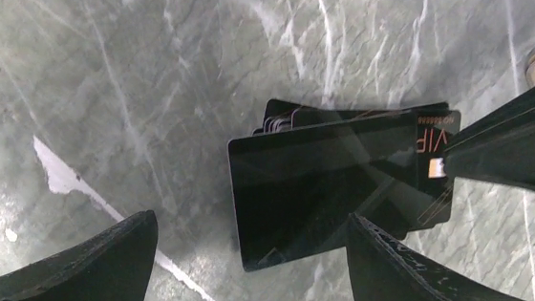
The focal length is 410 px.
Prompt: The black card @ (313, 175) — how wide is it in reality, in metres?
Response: 0.053

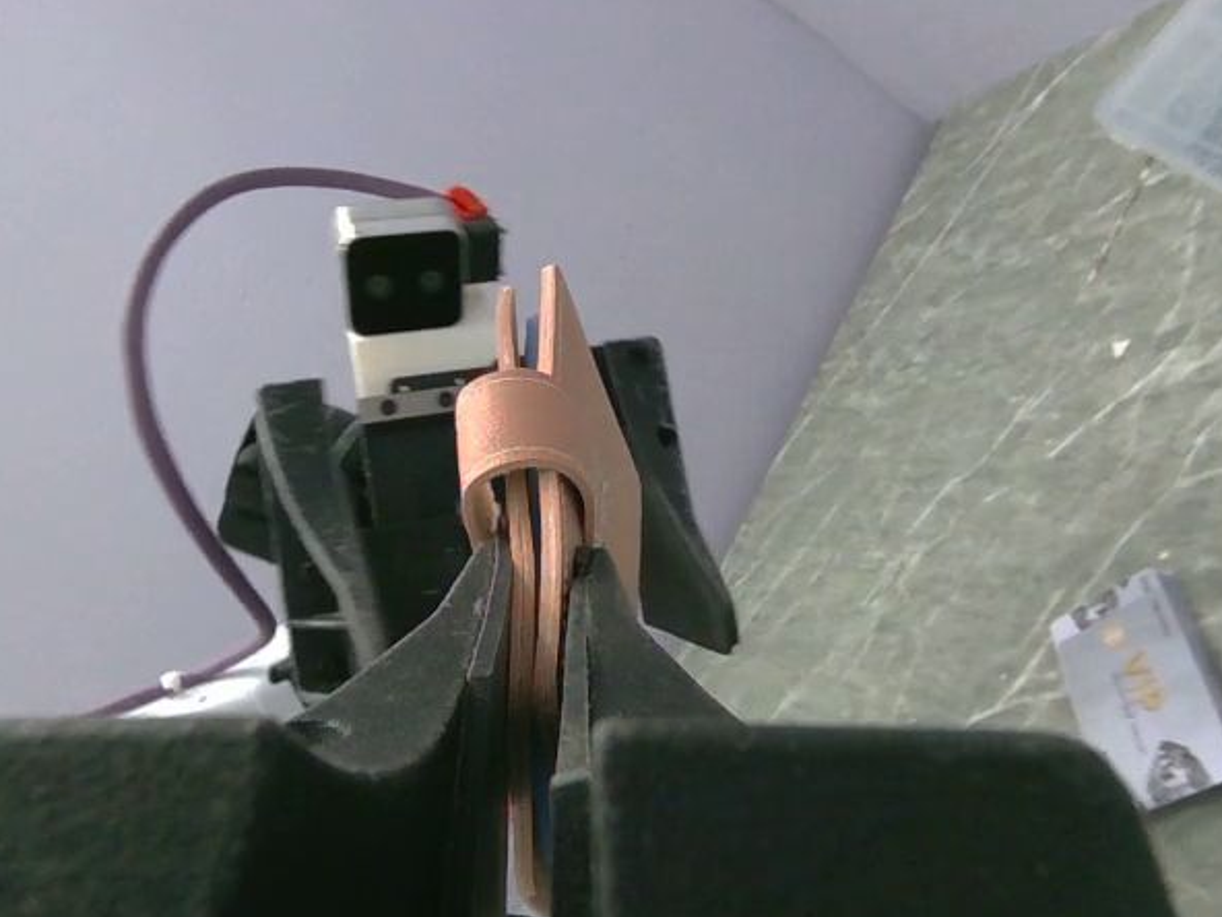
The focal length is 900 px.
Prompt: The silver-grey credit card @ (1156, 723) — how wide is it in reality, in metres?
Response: 0.055

